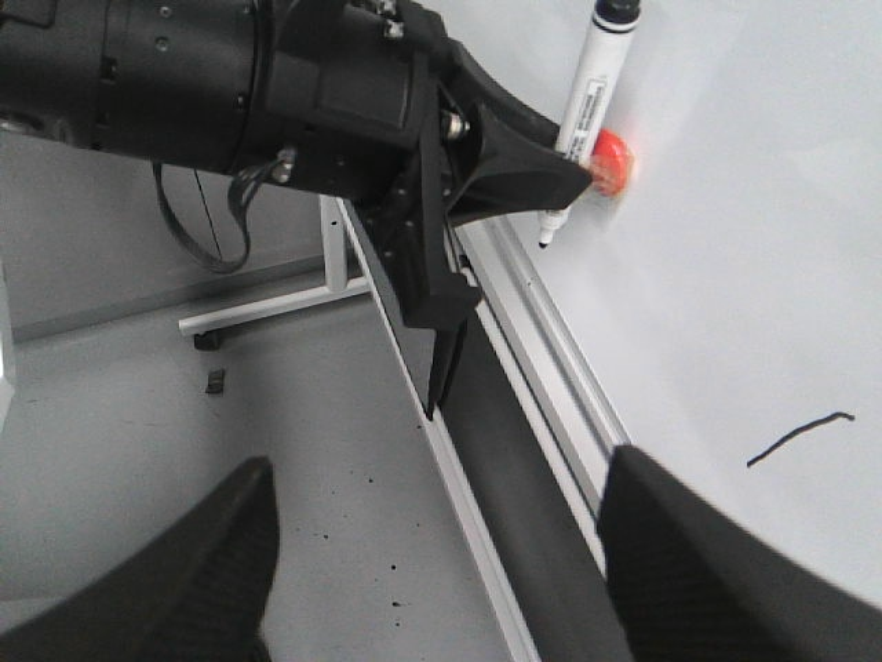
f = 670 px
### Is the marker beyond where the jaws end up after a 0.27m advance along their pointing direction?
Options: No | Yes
No

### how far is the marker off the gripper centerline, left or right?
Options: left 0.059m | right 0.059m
right 0.059m

